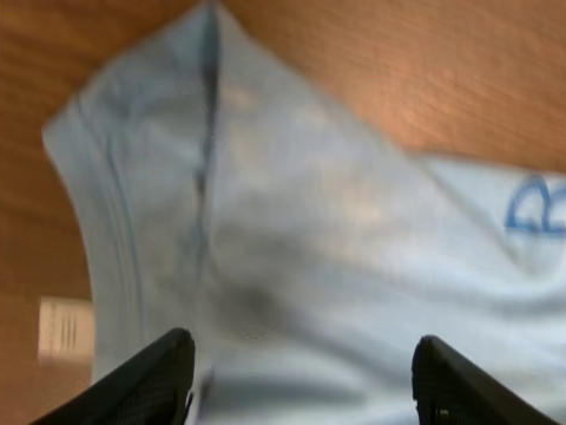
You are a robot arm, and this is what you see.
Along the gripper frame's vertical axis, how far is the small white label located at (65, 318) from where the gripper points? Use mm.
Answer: Down: 40mm.
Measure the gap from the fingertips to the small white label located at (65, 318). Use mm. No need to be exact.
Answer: 125mm.
